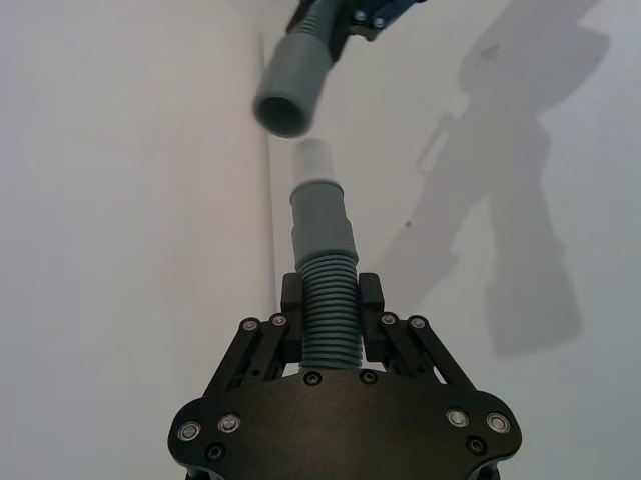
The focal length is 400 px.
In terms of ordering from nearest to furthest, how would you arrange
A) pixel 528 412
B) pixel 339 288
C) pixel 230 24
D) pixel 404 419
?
pixel 404 419 → pixel 339 288 → pixel 528 412 → pixel 230 24

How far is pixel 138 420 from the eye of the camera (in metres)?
0.318

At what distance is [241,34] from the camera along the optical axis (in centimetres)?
59.0

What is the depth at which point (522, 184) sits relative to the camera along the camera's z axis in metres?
0.321

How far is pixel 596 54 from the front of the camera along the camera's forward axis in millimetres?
308

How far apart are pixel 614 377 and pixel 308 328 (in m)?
0.206

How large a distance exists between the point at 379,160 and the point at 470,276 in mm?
170

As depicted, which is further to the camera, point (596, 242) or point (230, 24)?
point (230, 24)

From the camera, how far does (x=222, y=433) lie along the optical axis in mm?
94

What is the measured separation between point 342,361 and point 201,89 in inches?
19.12

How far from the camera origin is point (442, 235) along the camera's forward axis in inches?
13.82

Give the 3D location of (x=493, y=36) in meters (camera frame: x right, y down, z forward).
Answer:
(0.168, -0.199, 0.377)

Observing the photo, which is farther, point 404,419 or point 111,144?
point 111,144

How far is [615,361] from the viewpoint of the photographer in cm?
23.9

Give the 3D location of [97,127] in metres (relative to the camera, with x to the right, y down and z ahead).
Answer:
(-0.231, -0.119, 0.406)

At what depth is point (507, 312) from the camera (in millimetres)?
290

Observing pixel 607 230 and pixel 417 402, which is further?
pixel 607 230

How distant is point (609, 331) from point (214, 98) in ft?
1.644

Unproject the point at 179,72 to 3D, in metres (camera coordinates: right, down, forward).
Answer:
(-0.182, -0.221, 0.510)

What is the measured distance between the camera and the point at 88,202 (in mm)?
369

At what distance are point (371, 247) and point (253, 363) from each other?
274mm

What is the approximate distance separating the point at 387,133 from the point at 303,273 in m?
0.309

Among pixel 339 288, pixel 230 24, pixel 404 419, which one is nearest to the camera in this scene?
pixel 404 419
